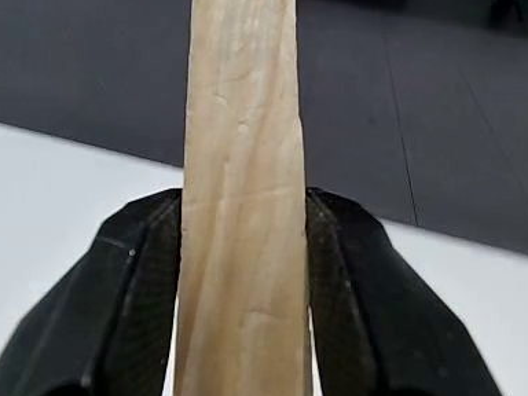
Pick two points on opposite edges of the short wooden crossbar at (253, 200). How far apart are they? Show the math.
Physical span ≈ 2.7 cm
Edge pixels: (183, 200), (304, 200)
Span in the image = 304 − 183 = 121 px
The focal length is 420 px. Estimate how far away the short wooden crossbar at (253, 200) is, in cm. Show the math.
Depth = focal length × physical span ÷ span in the image = 420 × 2.7 ÷ 121 = 9.4 cm
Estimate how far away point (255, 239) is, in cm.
8.9
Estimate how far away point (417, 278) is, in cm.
6.6
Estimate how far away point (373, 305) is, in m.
0.061
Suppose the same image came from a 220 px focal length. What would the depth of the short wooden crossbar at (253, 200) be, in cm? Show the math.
Depth = focal length × physical span ÷ span in the image = 220 × 2.7 ÷ 121 = 4.9 cm
